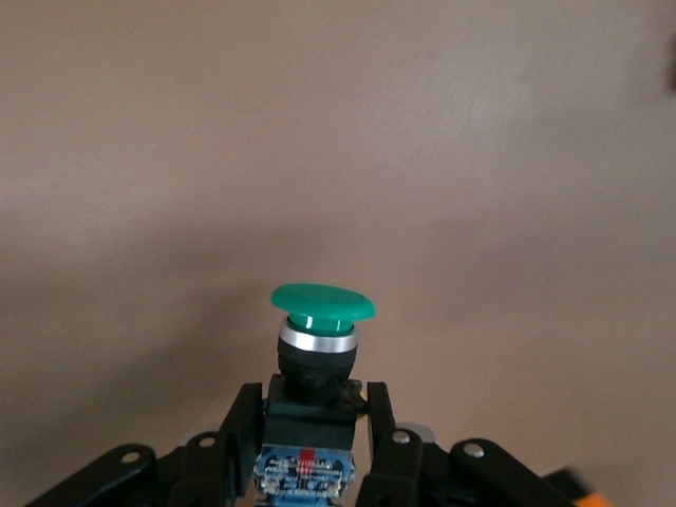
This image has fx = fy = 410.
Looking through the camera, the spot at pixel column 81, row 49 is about twenty-seven centimetres away.
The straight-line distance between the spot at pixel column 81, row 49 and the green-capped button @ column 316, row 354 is twenty-seven centimetres.
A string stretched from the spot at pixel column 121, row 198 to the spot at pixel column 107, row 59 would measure nine centimetres.
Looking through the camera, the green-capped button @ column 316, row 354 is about fourteen centimetres away.
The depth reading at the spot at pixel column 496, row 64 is twenty-nine centimetres.
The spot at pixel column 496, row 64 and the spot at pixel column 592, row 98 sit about seven centimetres from each other.
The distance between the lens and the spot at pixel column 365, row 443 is thirty-three centimetres.
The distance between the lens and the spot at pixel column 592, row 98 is twenty-nine centimetres.
